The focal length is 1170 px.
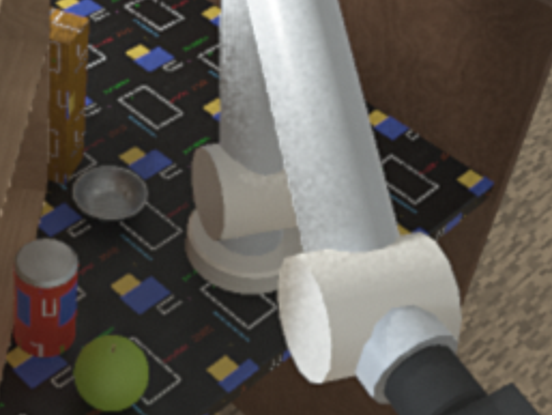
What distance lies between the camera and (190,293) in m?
1.343

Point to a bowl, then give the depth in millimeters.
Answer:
(110, 194), 1430 millimeters

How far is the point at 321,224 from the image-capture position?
1002 millimetres

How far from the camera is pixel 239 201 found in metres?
1.266

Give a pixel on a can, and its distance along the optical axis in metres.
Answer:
(44, 297), 1.175 metres

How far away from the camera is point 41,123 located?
4.391ft

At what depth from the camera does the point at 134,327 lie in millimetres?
1295
